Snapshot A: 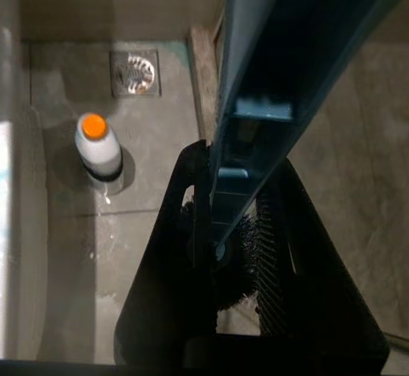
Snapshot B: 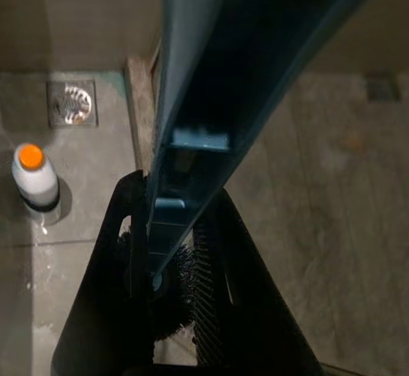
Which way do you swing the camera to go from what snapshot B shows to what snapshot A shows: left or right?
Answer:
Left
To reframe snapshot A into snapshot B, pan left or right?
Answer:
Right
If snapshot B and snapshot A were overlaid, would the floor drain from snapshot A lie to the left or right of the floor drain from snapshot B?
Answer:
Right
